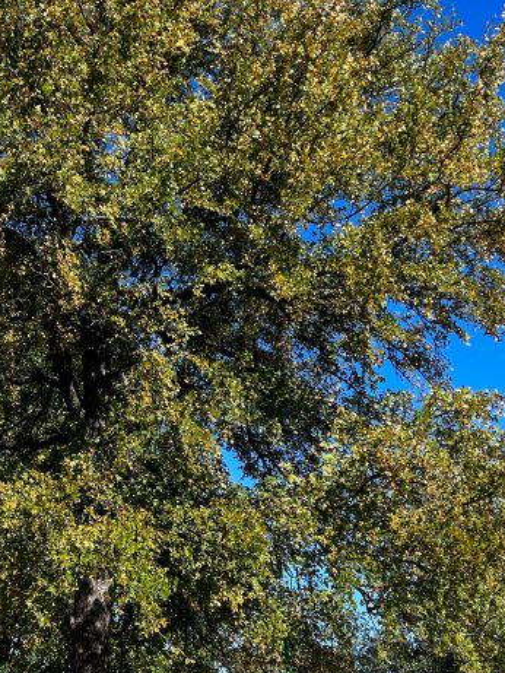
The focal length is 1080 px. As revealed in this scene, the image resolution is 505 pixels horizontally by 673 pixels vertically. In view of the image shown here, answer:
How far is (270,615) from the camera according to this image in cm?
805

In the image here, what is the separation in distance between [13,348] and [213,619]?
10.3 feet

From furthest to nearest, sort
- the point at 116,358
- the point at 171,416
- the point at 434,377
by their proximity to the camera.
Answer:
the point at 434,377
the point at 116,358
the point at 171,416

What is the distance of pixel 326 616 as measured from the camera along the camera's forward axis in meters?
8.55

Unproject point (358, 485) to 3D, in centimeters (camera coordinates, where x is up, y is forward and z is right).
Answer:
(-114, 820, 80)

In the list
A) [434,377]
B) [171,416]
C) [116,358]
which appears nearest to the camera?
[171,416]

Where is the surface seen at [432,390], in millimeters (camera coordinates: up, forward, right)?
(-474, 9392, 1536)

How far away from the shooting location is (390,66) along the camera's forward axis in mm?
10363

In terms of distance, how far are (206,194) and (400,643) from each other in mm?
3965

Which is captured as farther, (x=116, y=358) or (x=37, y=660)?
(x=37, y=660)

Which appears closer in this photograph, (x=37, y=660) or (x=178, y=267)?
(x=178, y=267)

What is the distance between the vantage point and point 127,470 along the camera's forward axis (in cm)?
836

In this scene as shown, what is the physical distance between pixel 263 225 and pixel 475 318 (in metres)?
2.58

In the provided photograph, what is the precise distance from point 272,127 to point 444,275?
6.18 feet

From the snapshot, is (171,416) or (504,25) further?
(504,25)

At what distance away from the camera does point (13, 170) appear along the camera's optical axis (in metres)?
7.87

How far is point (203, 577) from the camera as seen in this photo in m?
7.96

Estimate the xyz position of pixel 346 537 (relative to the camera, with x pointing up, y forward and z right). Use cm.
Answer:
(-157, 839, 73)

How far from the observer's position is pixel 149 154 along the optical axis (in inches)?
319

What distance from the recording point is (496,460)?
8490mm

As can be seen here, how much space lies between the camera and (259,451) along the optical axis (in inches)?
392

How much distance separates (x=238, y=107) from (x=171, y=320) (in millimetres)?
1900

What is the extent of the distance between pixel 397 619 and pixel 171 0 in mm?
5381
